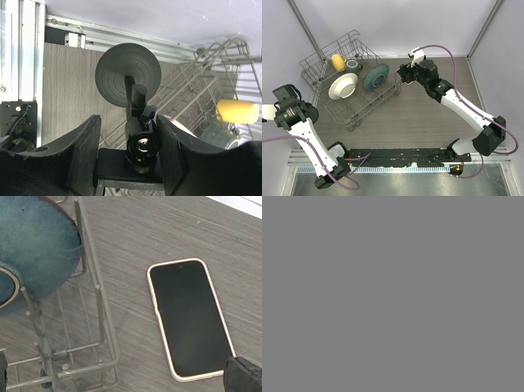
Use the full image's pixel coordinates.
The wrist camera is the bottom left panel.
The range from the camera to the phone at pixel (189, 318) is 467 millimeters.
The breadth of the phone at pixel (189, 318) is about 77 millimeters.
